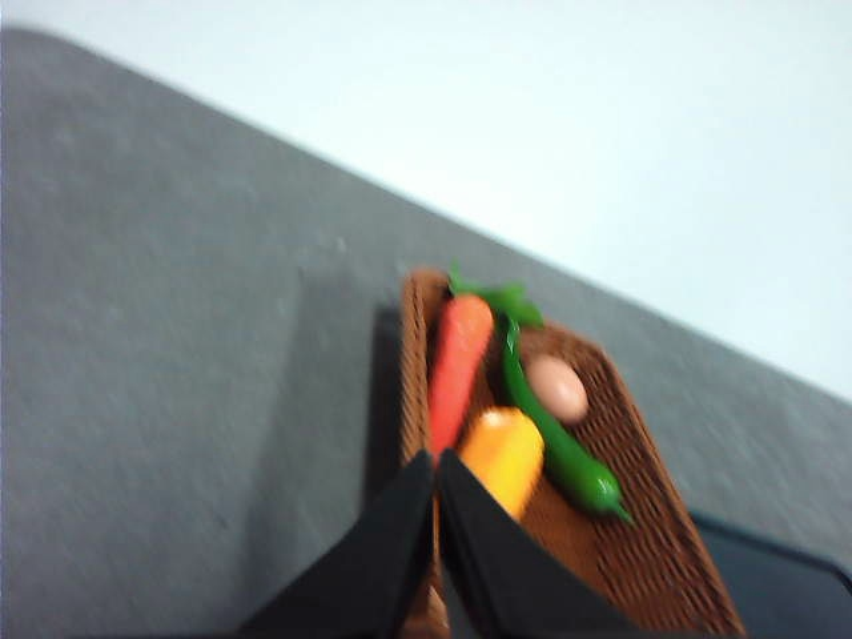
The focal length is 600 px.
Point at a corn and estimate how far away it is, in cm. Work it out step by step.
Location: (501, 458)
Edges: (474, 418), (536, 484)
Span in pixels = sqrt((536 - 474)^2 + (484 - 418)^2) = 91 px
Physical span: about 5.4 cm
Depth = focal length * physical span / span in pixels = 600 * 5.4 / 91 = 35.6 cm
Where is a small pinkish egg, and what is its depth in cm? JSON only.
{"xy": [558, 388], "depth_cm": 46.6}
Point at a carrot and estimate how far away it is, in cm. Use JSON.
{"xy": [458, 370], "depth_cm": 40.6}
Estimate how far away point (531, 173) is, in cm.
78.0
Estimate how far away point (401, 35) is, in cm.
67.9
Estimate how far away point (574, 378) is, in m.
0.480
